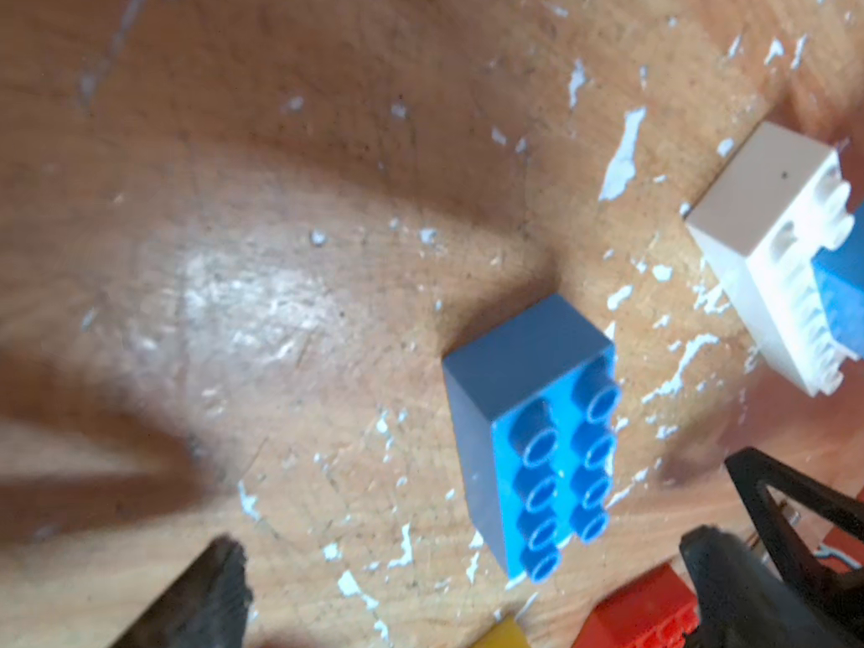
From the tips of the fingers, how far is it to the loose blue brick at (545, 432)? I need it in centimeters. 2.8 cm
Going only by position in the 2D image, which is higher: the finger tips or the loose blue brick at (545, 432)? the loose blue brick at (545, 432)
